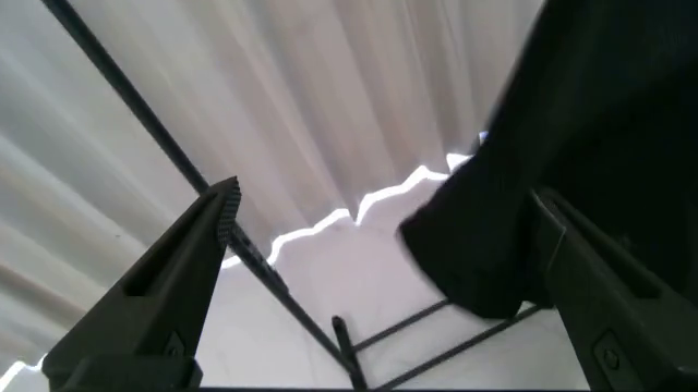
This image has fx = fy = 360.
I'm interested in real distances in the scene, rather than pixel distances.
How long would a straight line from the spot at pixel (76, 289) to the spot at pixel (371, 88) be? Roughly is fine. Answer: approximately 1.30m
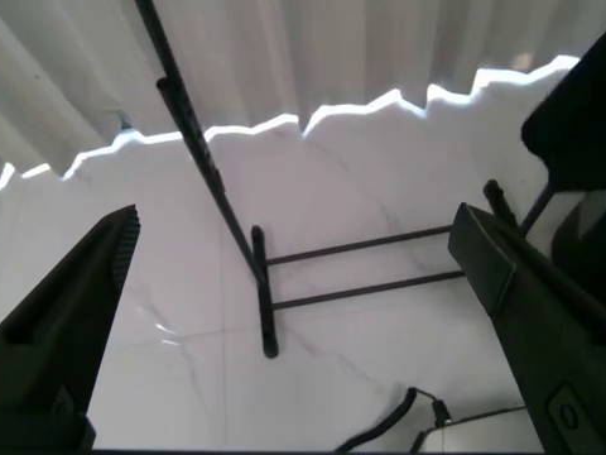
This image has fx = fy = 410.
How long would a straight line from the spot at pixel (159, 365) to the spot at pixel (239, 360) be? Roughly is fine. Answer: approximately 0.22m
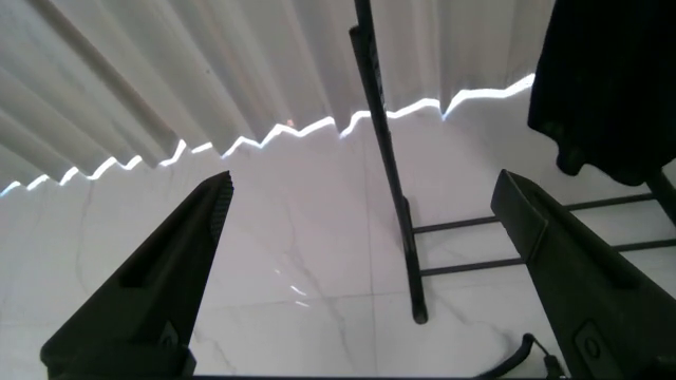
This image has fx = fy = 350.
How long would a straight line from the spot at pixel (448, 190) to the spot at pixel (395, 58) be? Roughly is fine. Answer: approximately 0.50m
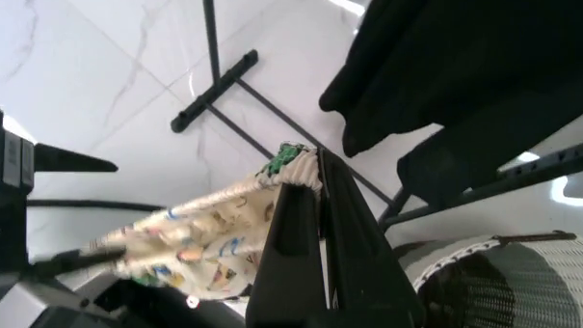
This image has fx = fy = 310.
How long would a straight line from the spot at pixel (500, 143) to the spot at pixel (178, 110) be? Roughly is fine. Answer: approximately 0.94m
